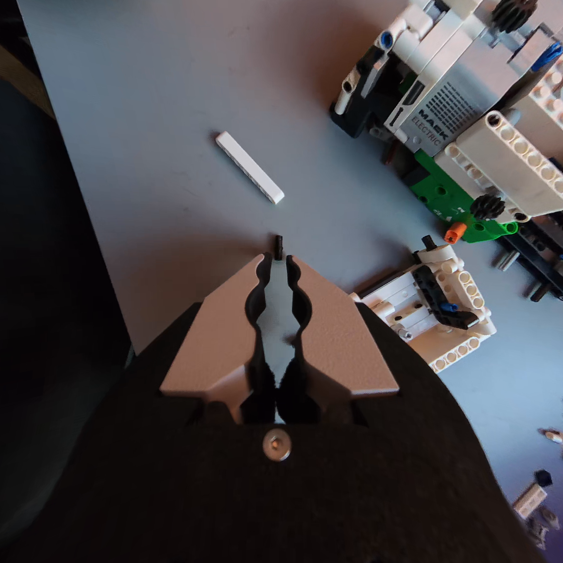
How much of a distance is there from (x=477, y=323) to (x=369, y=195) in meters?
0.101

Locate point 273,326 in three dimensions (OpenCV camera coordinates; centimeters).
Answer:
(-0.5, 3.0, 15.7)

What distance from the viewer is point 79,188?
0.149 m

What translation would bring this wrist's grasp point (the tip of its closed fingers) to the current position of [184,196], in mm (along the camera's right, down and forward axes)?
(-62, -40, 0)

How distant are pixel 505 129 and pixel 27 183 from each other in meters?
0.258

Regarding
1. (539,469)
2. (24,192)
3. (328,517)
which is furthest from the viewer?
(539,469)

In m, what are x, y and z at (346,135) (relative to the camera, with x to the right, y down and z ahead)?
(0.044, -0.099, 0.160)

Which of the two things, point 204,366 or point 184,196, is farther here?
point 184,196

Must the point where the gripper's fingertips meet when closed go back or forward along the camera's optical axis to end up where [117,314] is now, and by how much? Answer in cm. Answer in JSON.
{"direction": "forward", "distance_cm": 2.3}

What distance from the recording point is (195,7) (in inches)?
5.99

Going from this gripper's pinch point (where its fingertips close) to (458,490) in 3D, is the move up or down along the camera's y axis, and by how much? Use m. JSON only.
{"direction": "down", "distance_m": 0.053}

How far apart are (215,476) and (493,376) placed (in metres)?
0.204

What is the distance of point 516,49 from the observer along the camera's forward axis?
0.100 metres

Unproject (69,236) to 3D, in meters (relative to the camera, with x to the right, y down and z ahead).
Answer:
(-0.140, -0.029, 0.156)

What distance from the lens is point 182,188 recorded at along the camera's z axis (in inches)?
6.01

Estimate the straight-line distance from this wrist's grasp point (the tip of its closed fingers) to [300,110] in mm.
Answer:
100

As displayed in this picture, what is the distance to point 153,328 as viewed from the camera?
0.152 metres

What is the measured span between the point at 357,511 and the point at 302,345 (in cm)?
4.1

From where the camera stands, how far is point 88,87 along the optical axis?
0.486ft

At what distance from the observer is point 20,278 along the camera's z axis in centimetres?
14.0

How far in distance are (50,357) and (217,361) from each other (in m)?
0.158

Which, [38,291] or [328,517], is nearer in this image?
[328,517]

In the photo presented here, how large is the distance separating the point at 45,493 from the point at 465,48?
0.355 m

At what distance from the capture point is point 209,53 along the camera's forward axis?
0.153m

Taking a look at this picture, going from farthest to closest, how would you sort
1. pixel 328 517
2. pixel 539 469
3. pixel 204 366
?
pixel 539 469
pixel 204 366
pixel 328 517

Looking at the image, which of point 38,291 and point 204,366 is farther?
point 38,291

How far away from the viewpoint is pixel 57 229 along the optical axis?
0.152 metres
